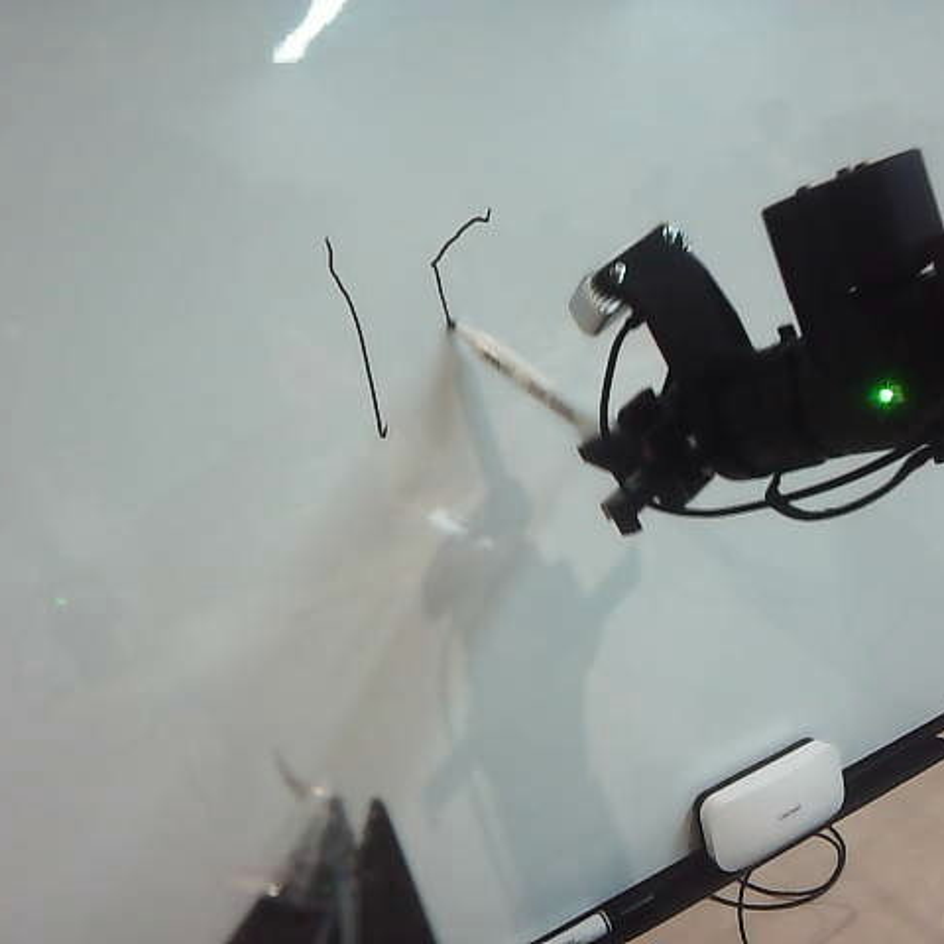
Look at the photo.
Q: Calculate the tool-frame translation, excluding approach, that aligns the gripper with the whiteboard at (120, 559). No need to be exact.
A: Left: 17 cm, down: 21 cm
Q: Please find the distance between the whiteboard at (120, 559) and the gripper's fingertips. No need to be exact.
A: Approximately 44 cm
